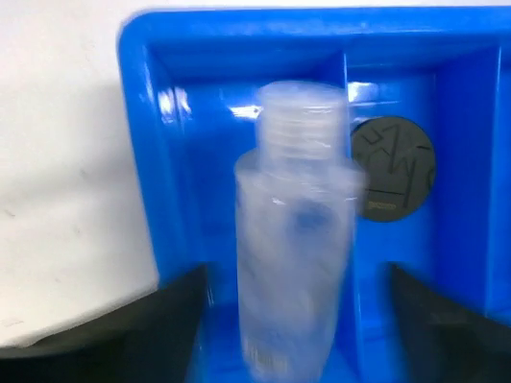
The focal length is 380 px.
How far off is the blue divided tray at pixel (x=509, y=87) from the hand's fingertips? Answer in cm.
20.8 centimeters.
